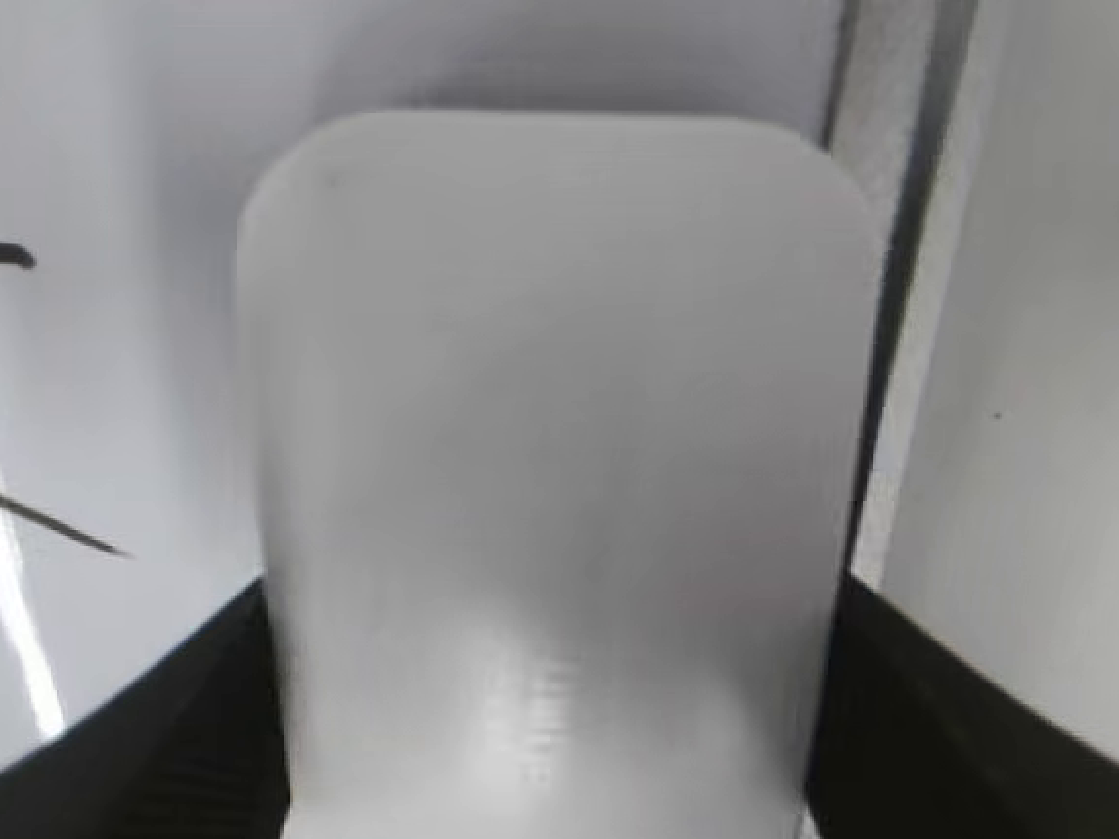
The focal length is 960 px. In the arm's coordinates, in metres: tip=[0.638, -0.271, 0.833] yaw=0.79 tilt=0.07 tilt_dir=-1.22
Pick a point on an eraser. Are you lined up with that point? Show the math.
Eraser: at (550, 450)
Spot straight below the gripper: (545, 635)
Error right in the image ≈ 0.001 m
Error up in the image ≈ 0.036 m
Image right, in the arm's axes = (cos(yaw), sin(yaw)) = (cos(0.79), sin(0.79)) = (0.704, 0.710)
Image up, in the arm's axes = (-sin(yaw), cos(yaw)) = (-0.710, 0.704)
Move = error right × image right + error up × image up = 0.001 × (0.704, 0.710) + 0.036 × (-0.710, 0.704) = (-0.025, 0.026) m
Goal = tip + move = (0.638, -0.271) + (-0.025, 0.026) = (0.613, -0.245) m
Distance to move = √((-0.025)² + 0.026²) = 0.036 m
Lined up (within 0.02 m)? 0.036 ≥ 0.02, so no
